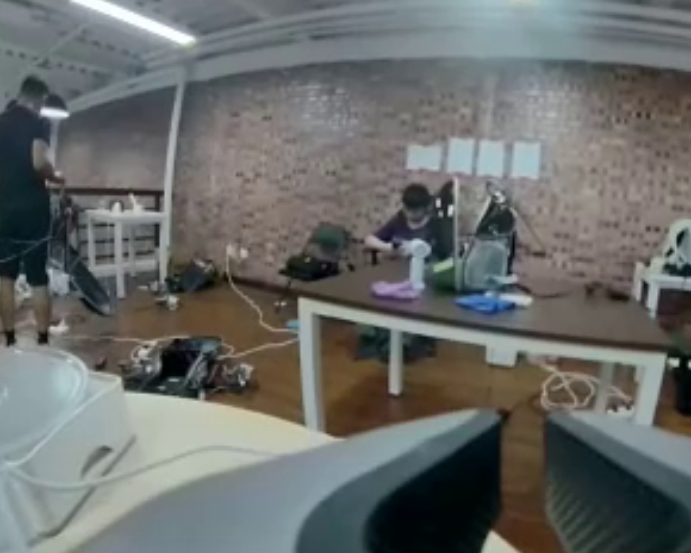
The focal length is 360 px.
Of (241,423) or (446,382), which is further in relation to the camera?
(446,382)

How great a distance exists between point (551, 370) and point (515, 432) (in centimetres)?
79.0

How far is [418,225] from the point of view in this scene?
245.1cm

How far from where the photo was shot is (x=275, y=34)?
10.749ft

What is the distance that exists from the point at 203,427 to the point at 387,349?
1.935 meters

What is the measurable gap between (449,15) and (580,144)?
1474 mm

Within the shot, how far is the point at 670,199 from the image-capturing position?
1919 mm

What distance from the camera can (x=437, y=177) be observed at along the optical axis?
287.8 cm

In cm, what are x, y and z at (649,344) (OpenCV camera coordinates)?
(75.0, 20.5, 69.8)

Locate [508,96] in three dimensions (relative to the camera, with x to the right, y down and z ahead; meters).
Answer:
(1.209, -1.470, 2.483)

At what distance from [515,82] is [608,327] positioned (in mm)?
2432

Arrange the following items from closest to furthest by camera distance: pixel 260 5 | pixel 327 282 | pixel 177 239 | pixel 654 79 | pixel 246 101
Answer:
pixel 327 282, pixel 654 79, pixel 260 5, pixel 246 101, pixel 177 239

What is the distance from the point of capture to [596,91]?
2.100 meters

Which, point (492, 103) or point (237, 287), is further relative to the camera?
point (237, 287)

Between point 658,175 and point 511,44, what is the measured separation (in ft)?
5.417

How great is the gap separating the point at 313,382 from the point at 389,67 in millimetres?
2810

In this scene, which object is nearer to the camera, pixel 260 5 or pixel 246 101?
pixel 260 5

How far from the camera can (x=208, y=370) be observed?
2.094 m

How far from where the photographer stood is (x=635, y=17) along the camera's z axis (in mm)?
1526

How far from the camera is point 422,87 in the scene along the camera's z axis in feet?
9.350

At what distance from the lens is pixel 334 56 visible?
3261 millimetres

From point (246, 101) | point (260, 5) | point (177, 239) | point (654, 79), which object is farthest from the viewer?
point (177, 239)

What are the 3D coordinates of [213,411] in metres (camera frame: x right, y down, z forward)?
(-0.198, 0.191, 0.553)
